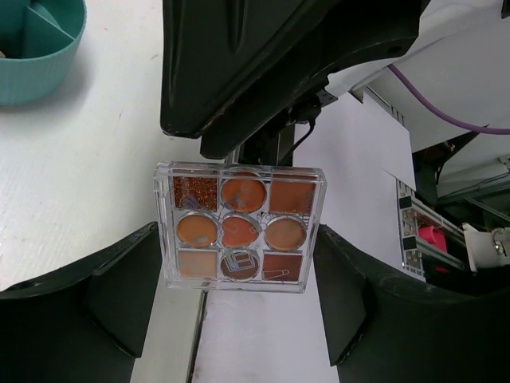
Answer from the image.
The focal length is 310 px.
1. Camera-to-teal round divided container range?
approx. 27.8 centimeters
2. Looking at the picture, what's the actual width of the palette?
approx. 7.0 centimeters
